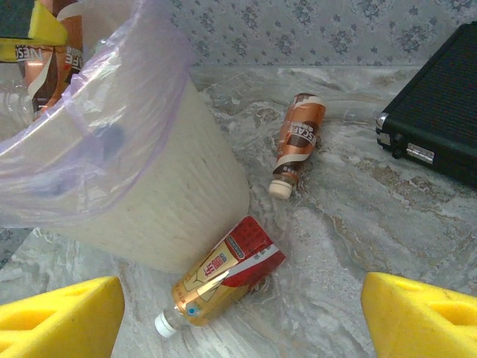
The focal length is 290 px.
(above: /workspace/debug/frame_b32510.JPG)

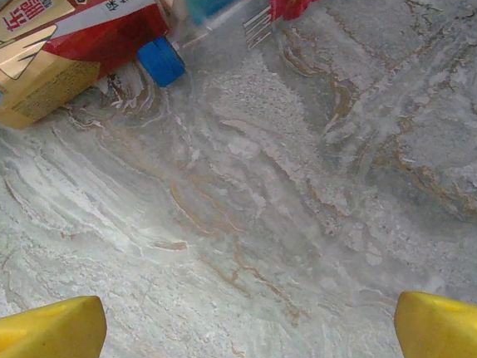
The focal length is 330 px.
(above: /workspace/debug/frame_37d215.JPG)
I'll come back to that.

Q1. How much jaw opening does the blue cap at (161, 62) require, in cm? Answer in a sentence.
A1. The span of the blue cap at (161, 62) from edge to edge is 2.4cm.

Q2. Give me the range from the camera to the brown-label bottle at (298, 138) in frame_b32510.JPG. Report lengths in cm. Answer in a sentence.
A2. The camera depth at the brown-label bottle at (298, 138) in frame_b32510.JPG is 42.4cm.

